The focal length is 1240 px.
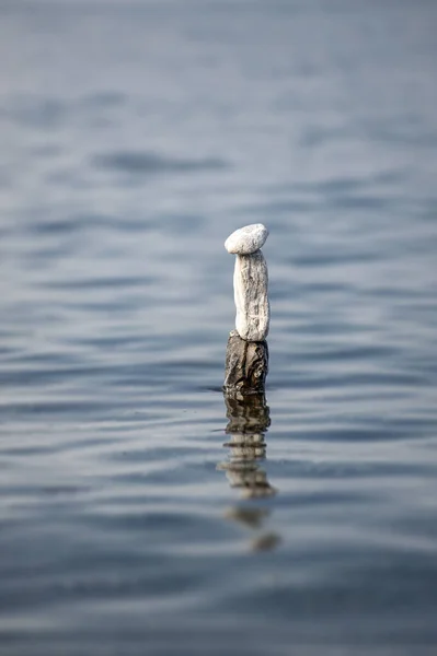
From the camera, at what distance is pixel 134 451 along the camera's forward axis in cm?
1229

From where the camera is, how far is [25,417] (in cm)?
1377

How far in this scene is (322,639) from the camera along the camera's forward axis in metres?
8.39

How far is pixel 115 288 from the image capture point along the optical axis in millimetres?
22656

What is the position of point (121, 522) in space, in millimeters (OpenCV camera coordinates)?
(-809, 1613, 10305)

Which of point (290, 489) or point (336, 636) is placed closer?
point (336, 636)

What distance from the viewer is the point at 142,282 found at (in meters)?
23.3

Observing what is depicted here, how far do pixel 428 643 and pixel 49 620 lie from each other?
2599 millimetres

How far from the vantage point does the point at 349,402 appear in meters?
14.1

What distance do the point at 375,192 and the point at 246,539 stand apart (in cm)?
2734

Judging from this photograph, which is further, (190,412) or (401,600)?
(190,412)

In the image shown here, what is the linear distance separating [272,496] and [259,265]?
3360mm

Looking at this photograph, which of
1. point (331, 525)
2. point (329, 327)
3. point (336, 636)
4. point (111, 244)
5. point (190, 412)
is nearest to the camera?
point (336, 636)

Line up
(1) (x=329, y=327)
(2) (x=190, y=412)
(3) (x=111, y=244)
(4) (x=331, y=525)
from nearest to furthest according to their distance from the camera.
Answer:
(4) (x=331, y=525)
(2) (x=190, y=412)
(1) (x=329, y=327)
(3) (x=111, y=244)

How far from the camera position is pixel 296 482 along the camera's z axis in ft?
36.7

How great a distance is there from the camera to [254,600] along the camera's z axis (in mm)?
8867

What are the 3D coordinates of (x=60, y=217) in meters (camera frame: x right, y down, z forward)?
(-4.25, -3.00, 33.50)

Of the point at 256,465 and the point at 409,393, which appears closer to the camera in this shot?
the point at 256,465

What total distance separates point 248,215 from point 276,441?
70.8 feet

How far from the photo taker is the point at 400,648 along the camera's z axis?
822 centimetres

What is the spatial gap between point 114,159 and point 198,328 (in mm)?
31298

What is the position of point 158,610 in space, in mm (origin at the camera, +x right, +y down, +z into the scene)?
(-424, 1991, 8734)

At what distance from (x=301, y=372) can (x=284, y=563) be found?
21.6ft
